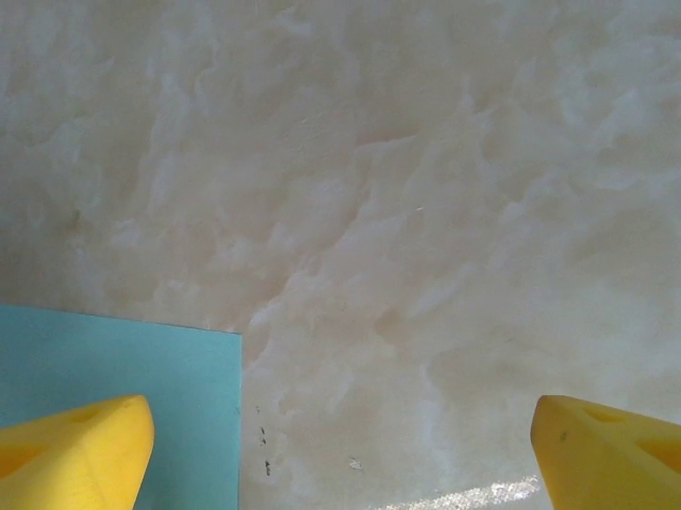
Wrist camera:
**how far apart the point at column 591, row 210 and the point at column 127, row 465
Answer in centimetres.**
They're about 14.6 cm apart.

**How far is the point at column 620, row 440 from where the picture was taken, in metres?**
The depth is 0.069 m.

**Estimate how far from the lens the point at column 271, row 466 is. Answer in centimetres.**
It's about 17.7 cm away.

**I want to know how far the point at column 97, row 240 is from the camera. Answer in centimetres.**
Roughly 20.6 cm from the viewpoint.

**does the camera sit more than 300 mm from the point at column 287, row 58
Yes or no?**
no

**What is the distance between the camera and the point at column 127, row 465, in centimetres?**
Around 8.4 cm.

